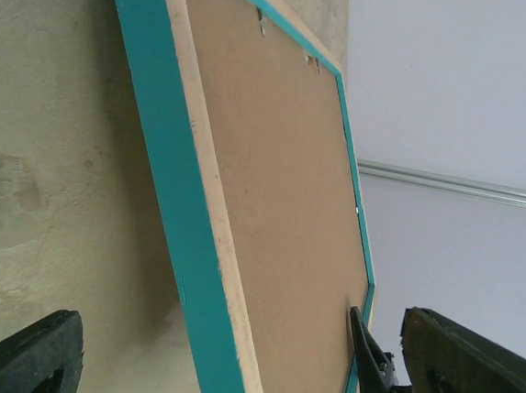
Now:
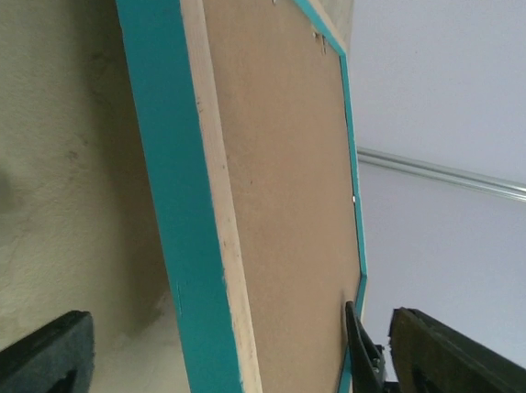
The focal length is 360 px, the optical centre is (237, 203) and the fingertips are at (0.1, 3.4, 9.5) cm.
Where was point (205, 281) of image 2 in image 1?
[203, 271]
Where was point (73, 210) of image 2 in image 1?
[90, 211]
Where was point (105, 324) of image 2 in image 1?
[120, 318]
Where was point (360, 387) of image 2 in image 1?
[367, 390]
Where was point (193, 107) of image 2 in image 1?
[188, 128]
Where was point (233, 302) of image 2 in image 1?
[228, 289]
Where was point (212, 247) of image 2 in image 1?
[208, 242]
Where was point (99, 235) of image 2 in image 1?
[112, 236]
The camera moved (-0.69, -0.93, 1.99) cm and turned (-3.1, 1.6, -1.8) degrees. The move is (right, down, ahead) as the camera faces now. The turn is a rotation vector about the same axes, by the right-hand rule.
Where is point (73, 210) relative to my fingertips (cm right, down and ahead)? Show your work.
Match in image 1: (90, 211)
Lens distortion: small
With the camera's turn undone = (90, 211) rotated by (3.1, -1.6, 1.8) degrees = (78, 187)
Disparity in y = 187 − 210 = -23 px
Pixels from centre = 187 − 203 = -16 px
Depth = (focal length × move down − pixels from centre × move ahead) ÷ disparity = (360 × (-0.93) − (-16) × 1.99) ÷ (-23) = (-334.8 − (-31.84)) ÷ (-23) = -302.96 ÷ (-23) = 13.2 cm
Right of the camera = (x − centre x) × depth ÷ focal length = (73 − 237) × 13.2 ÷ 360 = -6.0 cm
Down from the camera = (y − centre y) × depth ÷ focal length = (210 − 203) × 13.2 ÷ 360 = 0.3 cm
Offset = (right, down, depth) − fingertips = (-6.0, 0.3, 13.2) − (0.1, 3.4, 9.5) = (-6.1, -3.1, 3.7) cm
If I closed now, would that point be between the fingertips? no
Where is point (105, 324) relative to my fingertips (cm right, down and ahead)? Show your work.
Match in image 1: (120, 318)
Lens distortion: small
With the camera's turn undone = (120, 318) rotated by (3.1, -1.6, 1.8) degrees = (107, 294)
Disparity in y = 294 − 324 = -30 px
Pixels from centre = 294 − 203 = 91 px
Depth = (focal length × move down − pixels from centre × move ahead) ÷ disparity = (360 × (-0.93) − 91 × 1.99) ÷ (-30) = (-334.8 − 181.09) ÷ (-30) = -515.89 ÷ (-30) = 17.2 cm
Right of the camera ≈ -6.4 cm
Down from the camera ≈ 5.9 cm
Offset = (right, down, depth) − fingertips = (-6.4, 5.9, 17.2) − (0.1, 3.4, 9.5) = (-6.5, 2.5, 7.7) cm
If I closed now, would that point be between the fingertips? no
